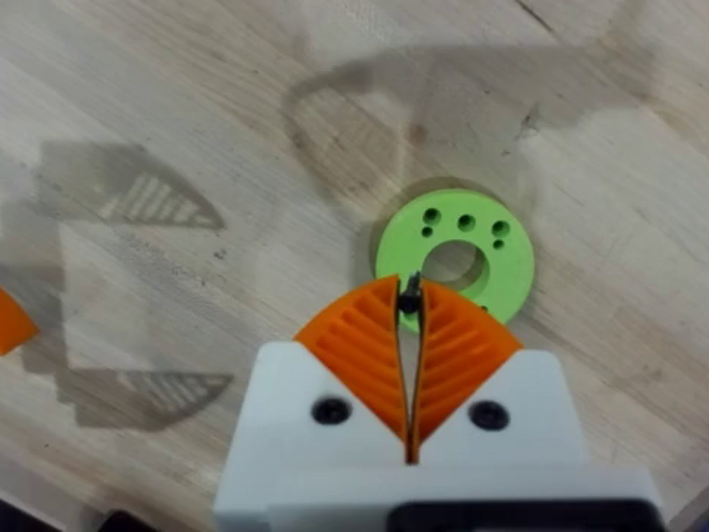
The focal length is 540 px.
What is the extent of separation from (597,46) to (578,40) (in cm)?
1.1

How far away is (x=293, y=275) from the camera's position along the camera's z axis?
0.328 meters

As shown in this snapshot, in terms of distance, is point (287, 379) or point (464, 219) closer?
point (287, 379)

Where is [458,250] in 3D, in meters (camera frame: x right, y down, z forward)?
(0.061, -0.009, 0.313)

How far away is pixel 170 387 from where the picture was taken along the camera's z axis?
359mm

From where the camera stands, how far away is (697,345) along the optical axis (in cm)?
33.1

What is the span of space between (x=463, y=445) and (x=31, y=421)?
0.359 m

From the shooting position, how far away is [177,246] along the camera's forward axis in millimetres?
325

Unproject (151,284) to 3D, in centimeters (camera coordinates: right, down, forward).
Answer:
(-12.1, 1.1, 33.5)

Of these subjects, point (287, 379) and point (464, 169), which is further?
point (464, 169)

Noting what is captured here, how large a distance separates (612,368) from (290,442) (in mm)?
291

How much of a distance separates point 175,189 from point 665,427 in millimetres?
349

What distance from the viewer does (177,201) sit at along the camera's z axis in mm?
316

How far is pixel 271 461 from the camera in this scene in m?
0.108

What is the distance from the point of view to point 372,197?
1.014 ft

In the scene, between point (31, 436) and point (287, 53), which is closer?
point (287, 53)

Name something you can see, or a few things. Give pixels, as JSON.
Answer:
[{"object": "ring", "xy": [457, 265]}, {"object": "screw", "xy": [411, 296]}]

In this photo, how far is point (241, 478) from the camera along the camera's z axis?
4.15 inches
